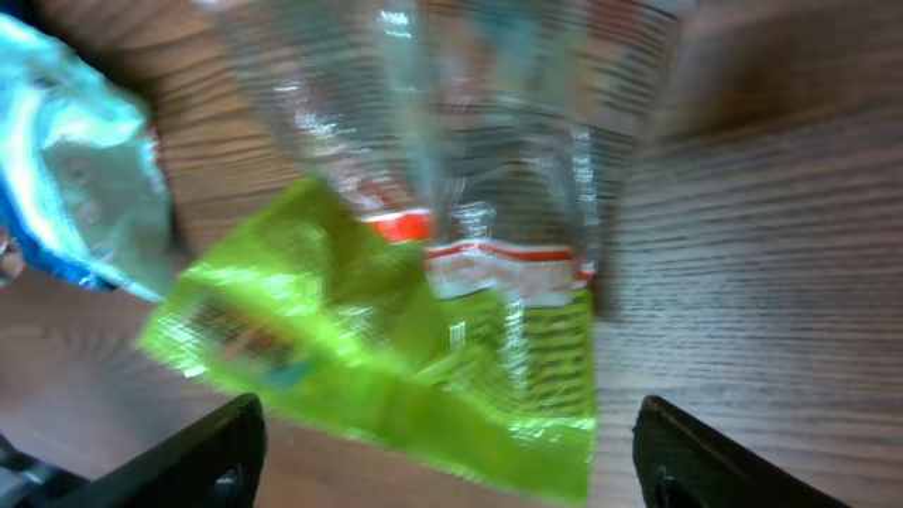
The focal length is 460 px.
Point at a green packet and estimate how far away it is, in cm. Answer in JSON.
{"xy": [302, 319], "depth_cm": 14.0}
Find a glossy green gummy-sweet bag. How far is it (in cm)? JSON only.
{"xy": [387, 305], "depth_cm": 14.0}
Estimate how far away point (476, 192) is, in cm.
11.0
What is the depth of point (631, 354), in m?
0.165
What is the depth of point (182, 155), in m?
0.215
